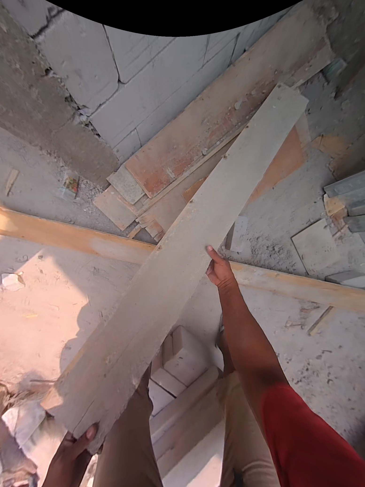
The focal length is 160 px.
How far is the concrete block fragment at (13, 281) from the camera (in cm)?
89.5
